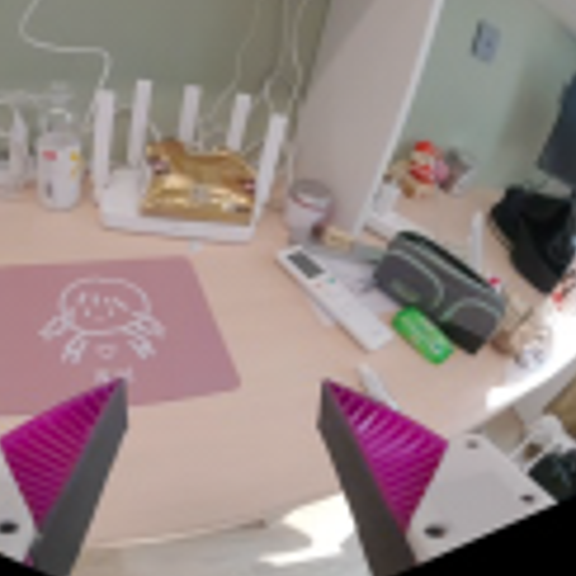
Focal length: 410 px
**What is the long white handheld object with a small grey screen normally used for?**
Controlling an appliance from a distance

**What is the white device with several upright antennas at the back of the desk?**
It is a Wi-Fi router.

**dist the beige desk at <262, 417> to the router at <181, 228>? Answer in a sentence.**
A string stretched from the beige desk at <262, 417> to the router at <181, 228> would measure 0.288 m.

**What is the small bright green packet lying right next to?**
A dark grey pouch

